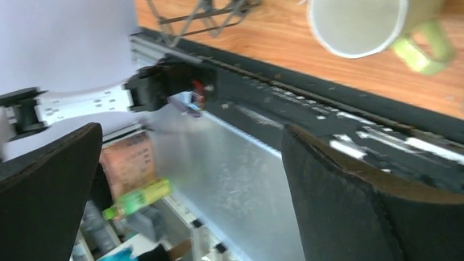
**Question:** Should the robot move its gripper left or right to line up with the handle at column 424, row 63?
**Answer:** right

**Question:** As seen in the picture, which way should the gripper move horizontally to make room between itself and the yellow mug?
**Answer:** left

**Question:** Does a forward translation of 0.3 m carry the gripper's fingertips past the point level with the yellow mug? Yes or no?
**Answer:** yes

